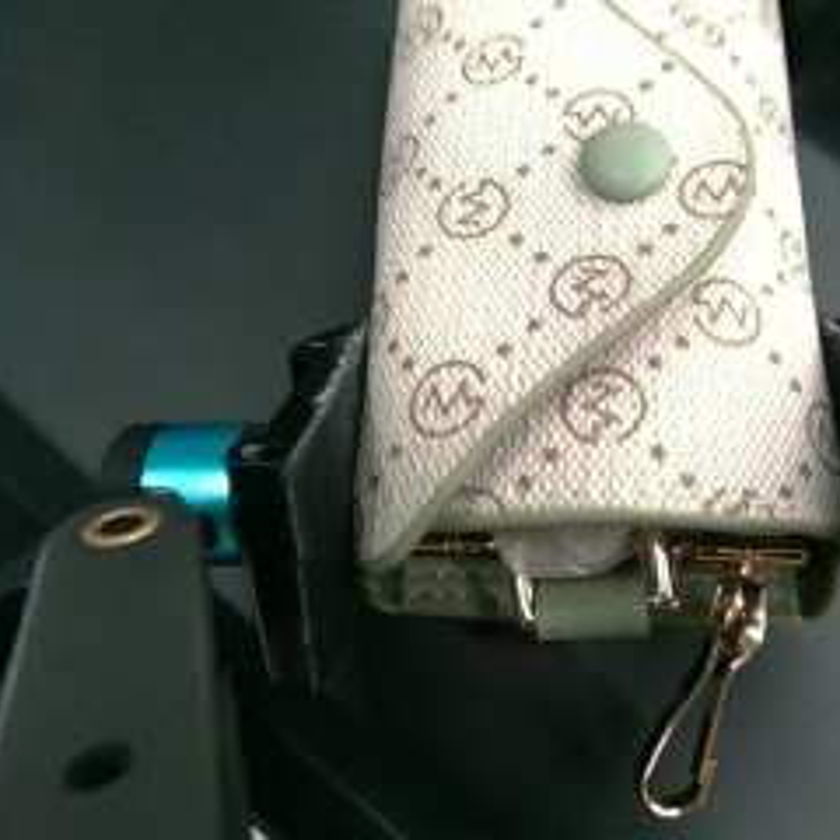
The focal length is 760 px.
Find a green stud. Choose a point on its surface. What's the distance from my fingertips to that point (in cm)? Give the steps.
Where the fingertips would meet: pixel (594, 463), depth ~ 11.2 cm
Green stud: pixel (624, 162), depth ~ 9.2 cm
Forward = object depth - fingertip depth = 9.2 - 11.2 = -2.0 cm
Right of the fingertips ~ 0.2 cm
Down from the fingertips ~ -3.8 cm
Straight-line distance = sqrt(forward**2 + right**2 + down**2) = sqrt((-2.0)**2 + 0.2**2 + (-3.8)**2) = 4.3 cm
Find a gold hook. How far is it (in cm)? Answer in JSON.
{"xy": [740, 607], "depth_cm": 8.5}
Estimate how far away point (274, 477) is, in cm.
7.0
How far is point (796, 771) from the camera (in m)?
0.10
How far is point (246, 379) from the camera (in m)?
0.11
